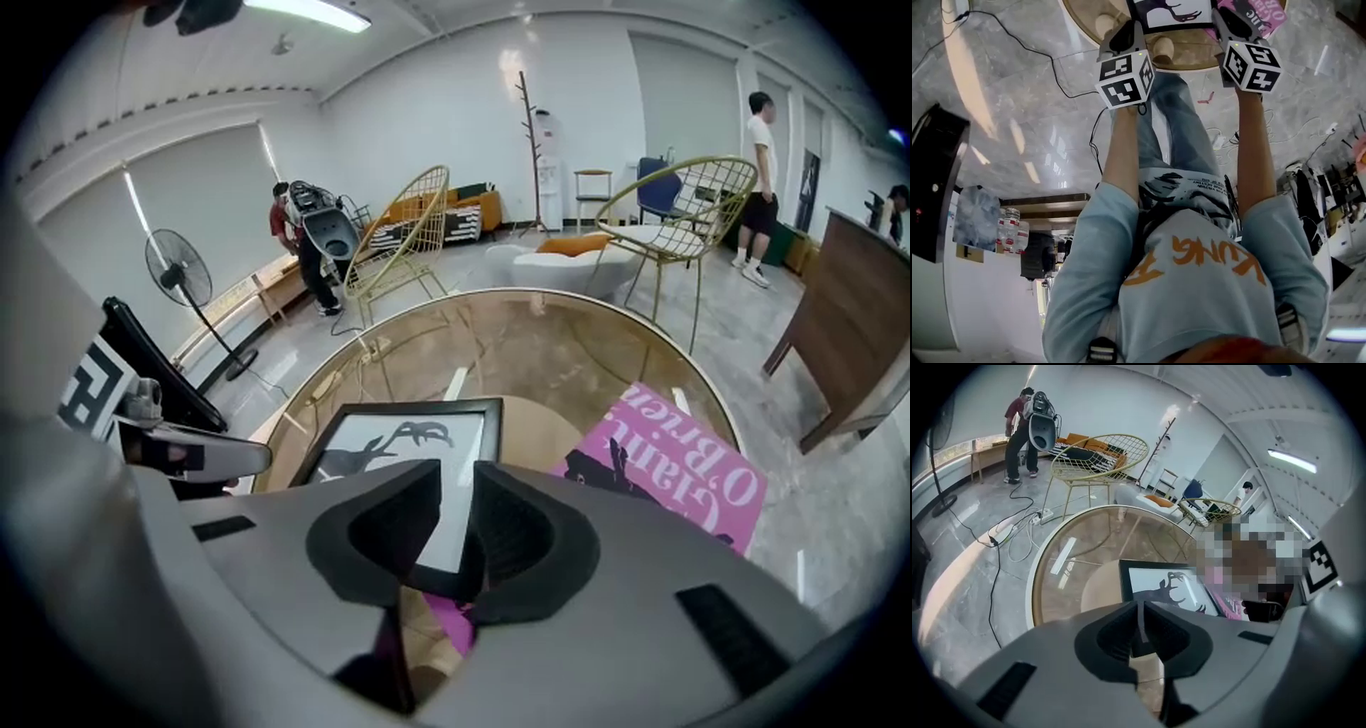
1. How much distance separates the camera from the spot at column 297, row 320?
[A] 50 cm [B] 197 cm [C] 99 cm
[B]
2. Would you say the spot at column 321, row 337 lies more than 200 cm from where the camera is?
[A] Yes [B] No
[B]
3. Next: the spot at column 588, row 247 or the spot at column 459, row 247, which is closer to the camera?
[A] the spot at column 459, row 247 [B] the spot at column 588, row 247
[B]
